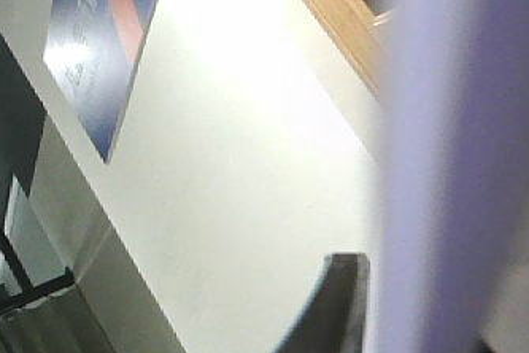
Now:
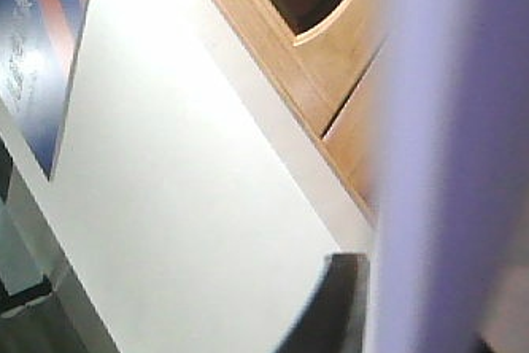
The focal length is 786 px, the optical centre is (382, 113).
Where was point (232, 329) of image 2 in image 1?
[296, 298]
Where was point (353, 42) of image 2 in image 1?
hidden
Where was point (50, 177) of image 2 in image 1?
[106, 160]
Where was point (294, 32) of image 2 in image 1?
[374, 13]
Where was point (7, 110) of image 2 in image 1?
[63, 97]
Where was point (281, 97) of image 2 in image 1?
[359, 75]
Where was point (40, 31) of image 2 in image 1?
[106, 19]
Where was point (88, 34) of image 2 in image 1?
[157, 21]
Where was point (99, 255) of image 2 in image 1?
[156, 234]
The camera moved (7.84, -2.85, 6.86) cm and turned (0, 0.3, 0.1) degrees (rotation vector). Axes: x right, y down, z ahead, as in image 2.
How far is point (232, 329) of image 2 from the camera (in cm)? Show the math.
In image 1: (296, 298)
Lens distortion: small
With the camera's turn undone = (296, 298) rotated by (0, -0.3, -0.1) degrees = (292, 298)
Parallax in x = 292 - 232 = 60 px
Pixels from centre = 292 - 382 = -90 px
Depth = (focal length · move right - pixels from centre · move ahead) / parallax = (786 · 7.84 - (-90) · 6.86) / 60 = (6162.24 - (-617.4)) / 60 = 6779.64 / 60 = 113.0 cm
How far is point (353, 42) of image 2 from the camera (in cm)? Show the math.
In image 1: hidden, so can't triangulate
Depth by eye ≈ 75.8 cm
